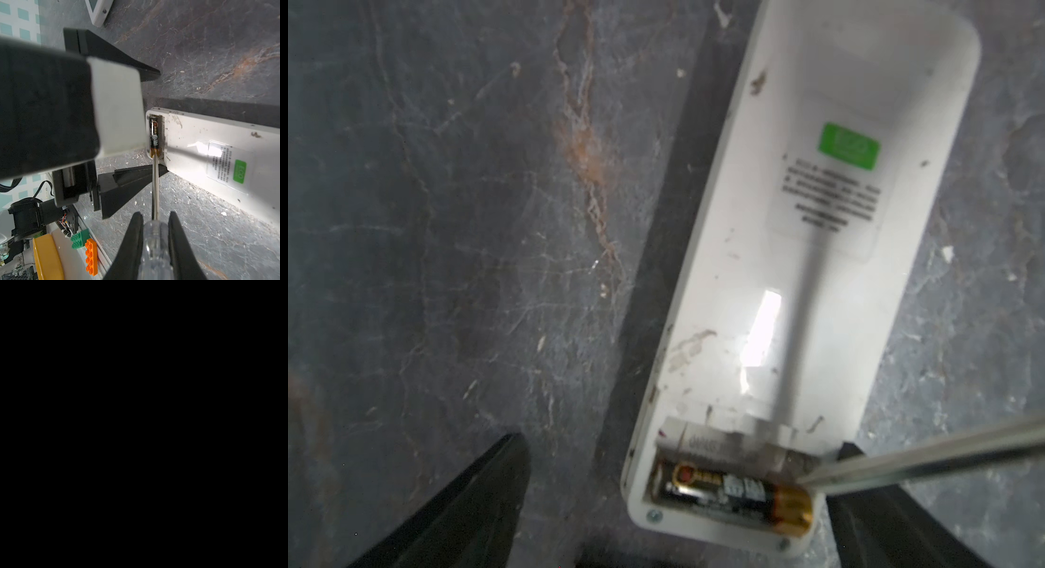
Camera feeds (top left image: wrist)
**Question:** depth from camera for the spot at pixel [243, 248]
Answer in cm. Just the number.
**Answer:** 12.2

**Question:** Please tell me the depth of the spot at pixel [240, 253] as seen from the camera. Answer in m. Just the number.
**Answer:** 0.124

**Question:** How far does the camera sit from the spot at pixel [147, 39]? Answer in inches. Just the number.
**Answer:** 6.9

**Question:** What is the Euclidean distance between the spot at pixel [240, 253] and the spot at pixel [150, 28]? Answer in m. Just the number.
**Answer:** 0.221

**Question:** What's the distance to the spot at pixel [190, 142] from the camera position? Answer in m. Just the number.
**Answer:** 0.128

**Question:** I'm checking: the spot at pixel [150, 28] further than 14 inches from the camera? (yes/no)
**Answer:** No

